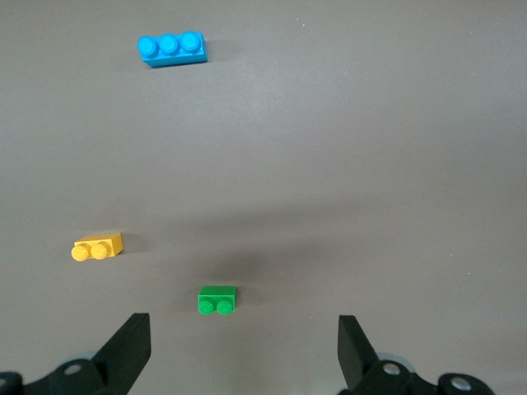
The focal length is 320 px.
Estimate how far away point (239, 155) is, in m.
0.543
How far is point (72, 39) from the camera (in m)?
0.502
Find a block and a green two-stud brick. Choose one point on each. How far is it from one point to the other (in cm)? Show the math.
Block: pixel (169, 49), depth ~ 46.3 cm
Green two-stud brick: pixel (216, 298), depth ~ 54.7 cm
Offset in the image plane ~ 39.2 cm
Depth offset = 54.7 - 46.3 = 8.4 cm
Total distance = sqrt(offset in the image plane**2 + depth offset**2) = sqrt(39.2**2 + 8.4**2) = 40.1 cm
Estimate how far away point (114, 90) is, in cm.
51.8
